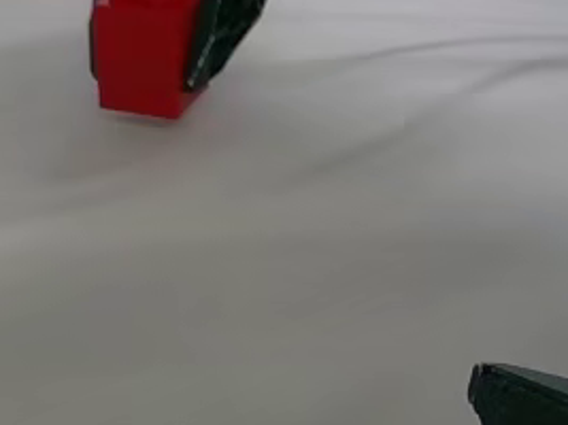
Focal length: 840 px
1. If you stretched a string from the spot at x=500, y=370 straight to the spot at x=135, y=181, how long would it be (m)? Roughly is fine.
The spot at x=135, y=181 lies at a distance from the spot at x=500, y=370 of about 0.20 m.
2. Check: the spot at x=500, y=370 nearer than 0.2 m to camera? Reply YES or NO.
YES.
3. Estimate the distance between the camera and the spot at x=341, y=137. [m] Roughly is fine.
The depth of the spot at x=341, y=137 is 0.33 m.
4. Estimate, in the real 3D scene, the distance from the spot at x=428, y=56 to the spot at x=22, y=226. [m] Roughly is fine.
In the real scene, the spot at x=428, y=56 and the spot at x=22, y=226 are separated by 0.23 m, point to point.
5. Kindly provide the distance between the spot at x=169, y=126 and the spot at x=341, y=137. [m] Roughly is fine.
Straight-line distance, the spot at x=169, y=126 to the spot at x=341, y=137: 0.07 m.
